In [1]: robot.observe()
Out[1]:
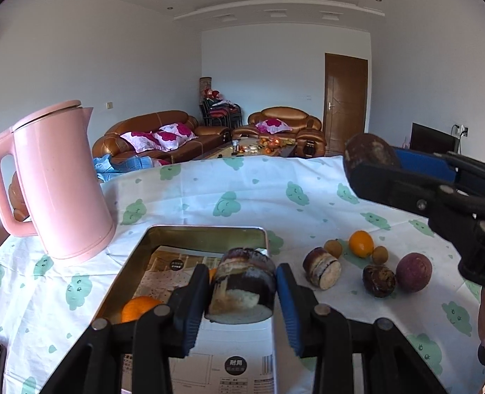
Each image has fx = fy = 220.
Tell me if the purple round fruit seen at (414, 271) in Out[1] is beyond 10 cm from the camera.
yep

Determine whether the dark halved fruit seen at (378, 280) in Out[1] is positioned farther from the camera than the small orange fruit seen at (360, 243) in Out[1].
nope

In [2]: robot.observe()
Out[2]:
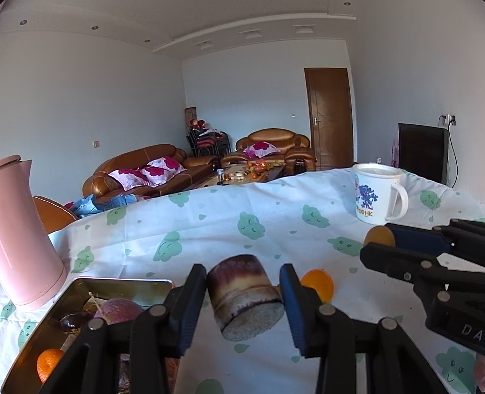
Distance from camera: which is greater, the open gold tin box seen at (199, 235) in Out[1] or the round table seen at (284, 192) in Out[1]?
The round table.

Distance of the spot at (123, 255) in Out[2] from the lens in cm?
That's 31.5 cm.

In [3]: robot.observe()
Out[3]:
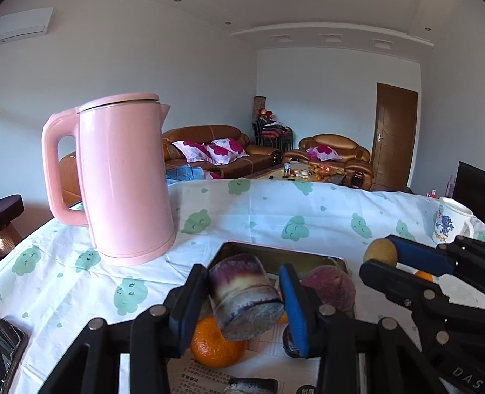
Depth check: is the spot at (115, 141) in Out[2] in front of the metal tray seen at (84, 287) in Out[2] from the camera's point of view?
nope

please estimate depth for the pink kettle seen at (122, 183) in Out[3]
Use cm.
Approximately 24.1 cm.

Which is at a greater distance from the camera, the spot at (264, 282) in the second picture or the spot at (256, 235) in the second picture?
The spot at (256, 235) in the second picture lies farther out.

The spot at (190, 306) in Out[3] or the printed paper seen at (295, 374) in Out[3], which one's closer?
The spot at (190, 306) in Out[3], by the look of it.

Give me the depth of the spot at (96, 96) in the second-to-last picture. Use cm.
The camera is 220.6 cm from the spot at (96, 96) in the second-to-last picture.

